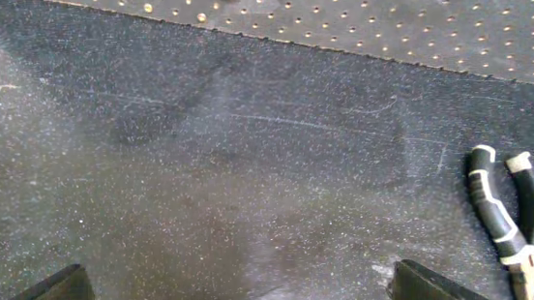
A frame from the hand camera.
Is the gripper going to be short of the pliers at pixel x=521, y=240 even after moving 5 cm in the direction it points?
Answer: Yes
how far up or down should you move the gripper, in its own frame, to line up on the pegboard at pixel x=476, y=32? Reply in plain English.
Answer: Looks like 5.8 cm up.
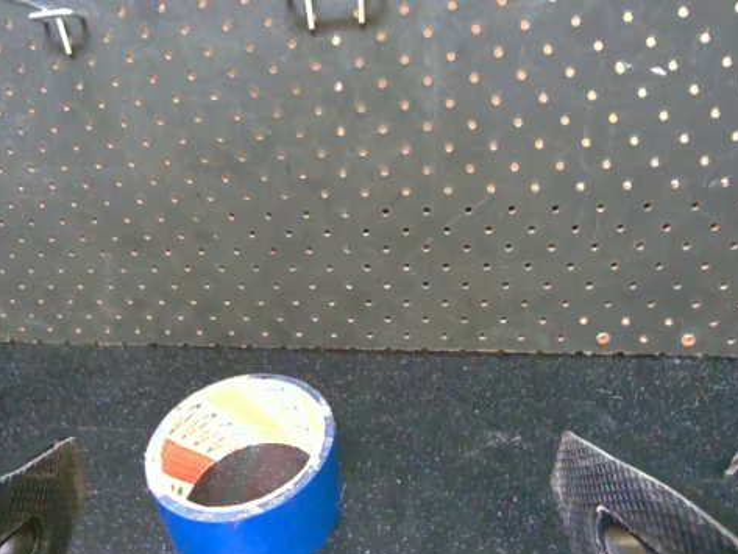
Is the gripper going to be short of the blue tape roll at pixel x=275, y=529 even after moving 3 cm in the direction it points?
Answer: Yes
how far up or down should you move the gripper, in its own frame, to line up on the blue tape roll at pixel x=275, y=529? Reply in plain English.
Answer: Looks like 11.8 cm down.
